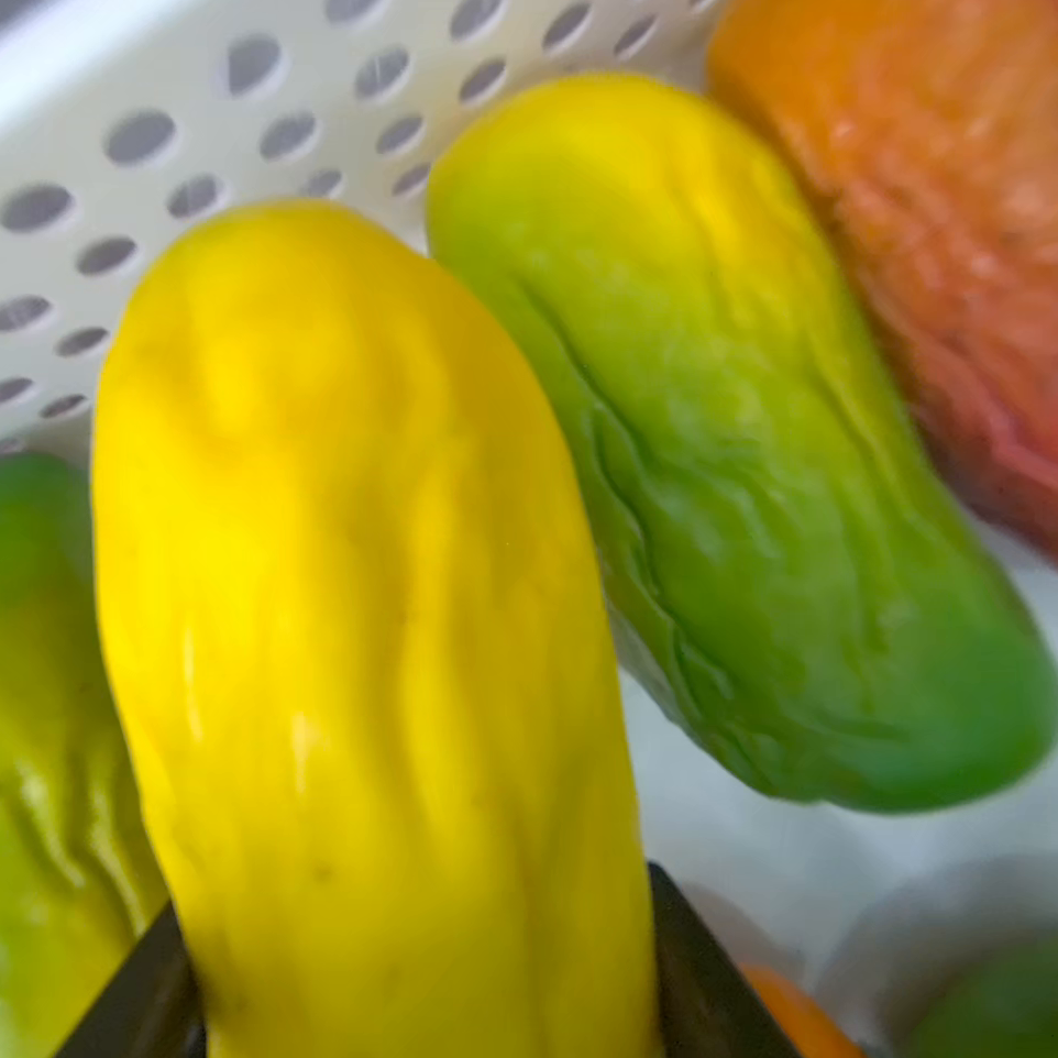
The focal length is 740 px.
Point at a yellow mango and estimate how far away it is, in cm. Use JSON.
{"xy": [361, 653], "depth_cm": 6.2}
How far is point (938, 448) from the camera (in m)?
0.102
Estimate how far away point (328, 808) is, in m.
0.061
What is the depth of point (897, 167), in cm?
9.5
